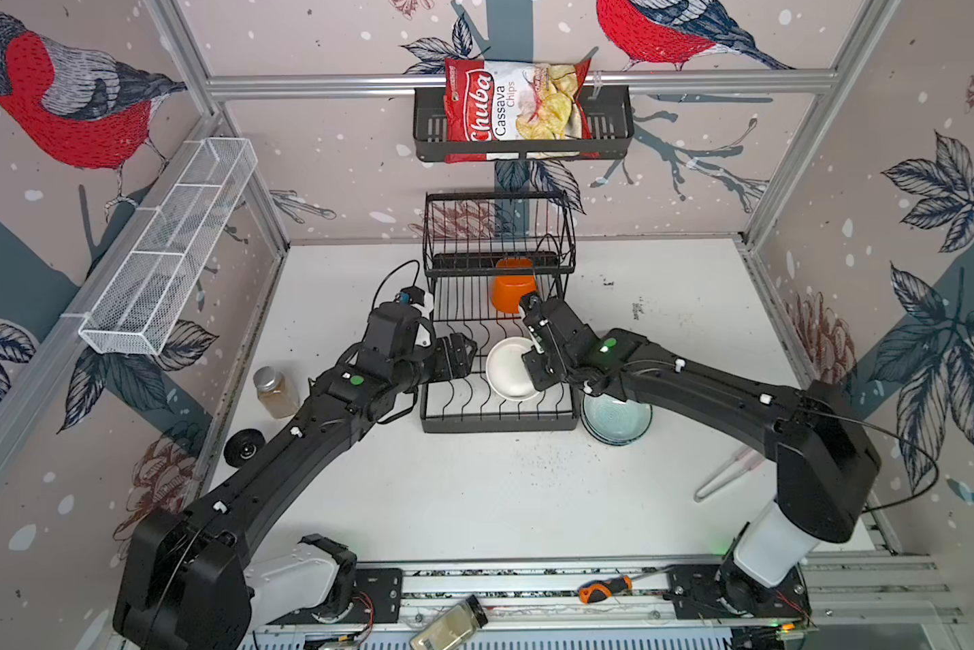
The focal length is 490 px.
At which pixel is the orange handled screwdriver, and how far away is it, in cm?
(599, 591), 73.5 cm
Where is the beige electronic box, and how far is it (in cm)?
(433, 642), 67.6 cm
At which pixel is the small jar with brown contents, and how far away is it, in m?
(276, 393), 0.878 m
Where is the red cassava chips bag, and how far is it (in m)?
(495, 111), 0.885 m
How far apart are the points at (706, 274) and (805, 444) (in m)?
0.783
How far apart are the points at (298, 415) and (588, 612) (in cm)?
53.2
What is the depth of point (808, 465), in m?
0.438
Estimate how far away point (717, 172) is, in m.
1.137
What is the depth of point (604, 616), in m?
0.735
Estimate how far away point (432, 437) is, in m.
0.902
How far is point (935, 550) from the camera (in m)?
0.788
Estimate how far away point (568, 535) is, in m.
0.818
